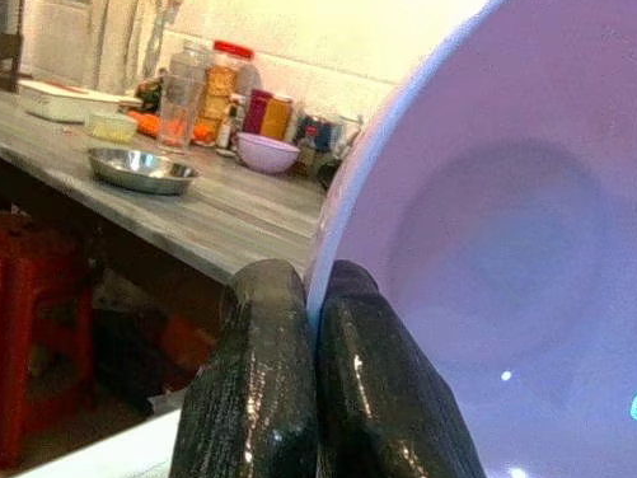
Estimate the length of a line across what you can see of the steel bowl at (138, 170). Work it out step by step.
Real span ≈ 13.3 cm
Edge pixels: (90, 159), (190, 182)
Apparent span = √((190 − 90)² + (182 − 159)²) = 103 px
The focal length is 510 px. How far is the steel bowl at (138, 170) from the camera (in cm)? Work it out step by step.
Depth = focal length × real span ÷ apparent span = 510 × 13.3 ÷ 103 = 65.9 cm
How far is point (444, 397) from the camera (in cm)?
6.4
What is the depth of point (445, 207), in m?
0.12
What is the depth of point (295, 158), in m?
1.09
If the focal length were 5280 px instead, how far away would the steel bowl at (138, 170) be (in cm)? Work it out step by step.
Depth = focal length × real span ÷ apparent span = 5280 × 13.3 ÷ 103 = 681.8 cm
